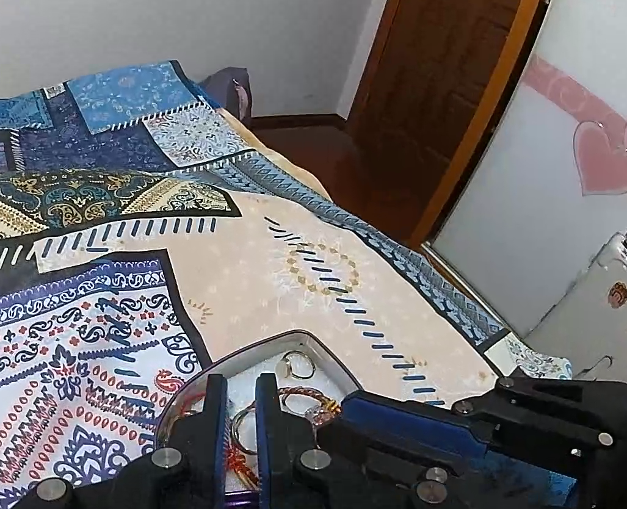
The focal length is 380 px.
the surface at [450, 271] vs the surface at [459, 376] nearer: The surface at [459, 376].
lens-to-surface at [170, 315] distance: 20.8 centimetres.
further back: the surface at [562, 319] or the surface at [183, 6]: The surface at [183, 6].
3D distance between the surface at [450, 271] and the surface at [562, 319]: 49.1 centimetres.
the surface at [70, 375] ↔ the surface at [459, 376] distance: 22.9 centimetres.
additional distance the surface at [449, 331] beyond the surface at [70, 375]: 11.0 centimetres.
